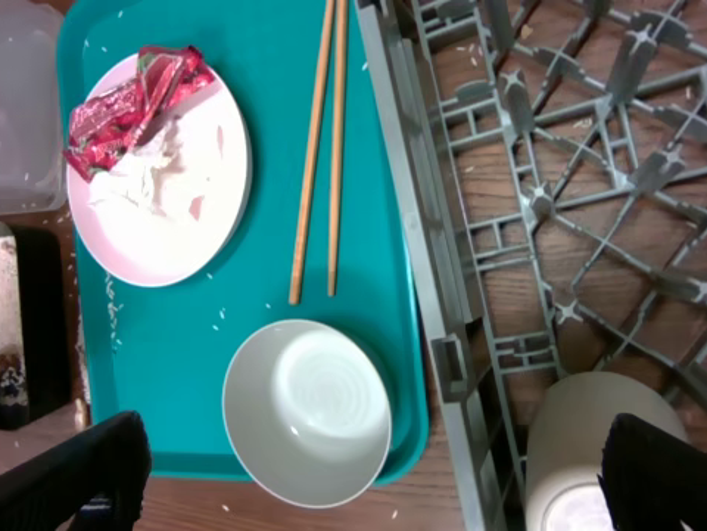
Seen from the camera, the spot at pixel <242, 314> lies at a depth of 37.4 cm.
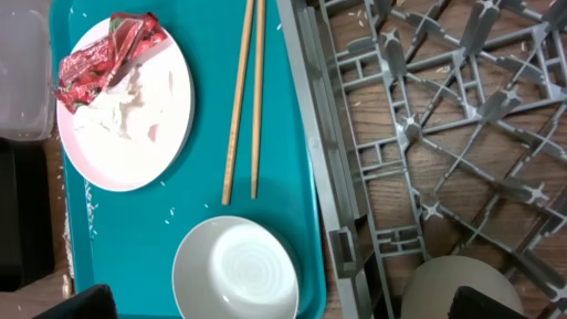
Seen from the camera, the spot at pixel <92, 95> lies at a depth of 36.9 cm.
